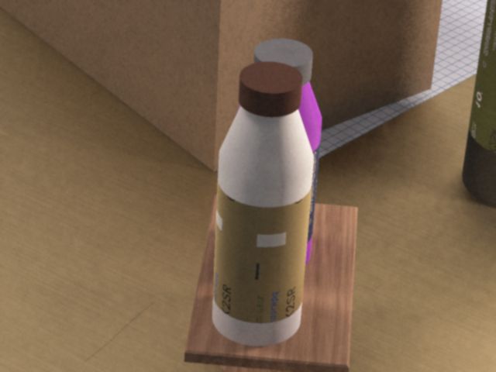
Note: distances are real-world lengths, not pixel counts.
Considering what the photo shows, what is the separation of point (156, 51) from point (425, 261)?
0.779 ft

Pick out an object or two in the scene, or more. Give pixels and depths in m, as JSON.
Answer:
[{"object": "bottle", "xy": [263, 210], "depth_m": 0.752}]

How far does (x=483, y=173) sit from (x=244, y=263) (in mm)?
301

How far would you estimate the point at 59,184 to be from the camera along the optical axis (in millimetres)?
1030

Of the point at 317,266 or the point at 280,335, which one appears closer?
the point at 280,335

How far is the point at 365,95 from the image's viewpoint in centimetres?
111.1

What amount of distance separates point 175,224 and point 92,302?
0.10m

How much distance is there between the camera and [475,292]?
0.95 metres

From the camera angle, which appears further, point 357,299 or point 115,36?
point 115,36

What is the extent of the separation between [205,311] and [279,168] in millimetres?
115

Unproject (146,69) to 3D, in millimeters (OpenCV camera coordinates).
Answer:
(-70, -81, 1080)

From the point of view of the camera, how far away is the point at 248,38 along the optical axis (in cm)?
101.0

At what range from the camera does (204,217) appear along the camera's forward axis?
1.01 metres

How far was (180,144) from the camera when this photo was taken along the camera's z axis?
1.07 metres

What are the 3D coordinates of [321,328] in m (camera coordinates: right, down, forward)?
(0.038, 0.074, 0.813)

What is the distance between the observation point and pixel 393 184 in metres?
1.05

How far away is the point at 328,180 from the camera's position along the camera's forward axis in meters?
1.05

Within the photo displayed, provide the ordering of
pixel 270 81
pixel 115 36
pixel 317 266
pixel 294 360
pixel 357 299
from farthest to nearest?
pixel 115 36 > pixel 357 299 > pixel 317 266 > pixel 294 360 > pixel 270 81
